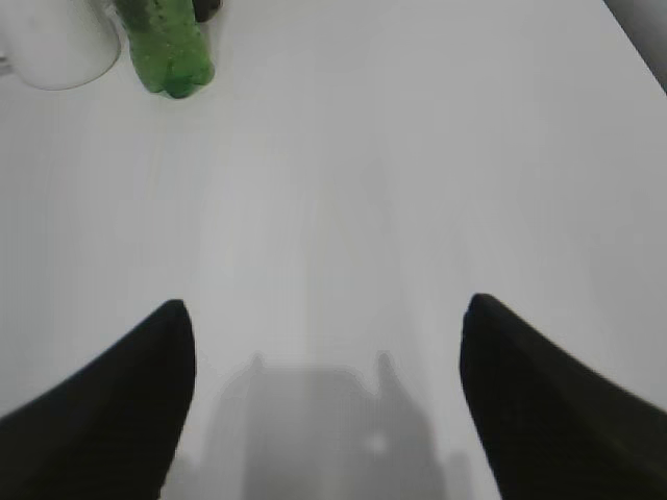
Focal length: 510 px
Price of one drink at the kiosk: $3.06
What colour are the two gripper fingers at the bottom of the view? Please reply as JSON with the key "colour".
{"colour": "black"}

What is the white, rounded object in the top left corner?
It looks like a white cup or mug, partly cut off by the edge of the photo.

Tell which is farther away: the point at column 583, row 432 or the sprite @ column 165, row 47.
The sprite @ column 165, row 47

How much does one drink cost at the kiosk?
$3.06

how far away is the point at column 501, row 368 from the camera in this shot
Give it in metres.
0.10 m

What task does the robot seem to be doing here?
Unclear, perhaps reaching for tabletop items

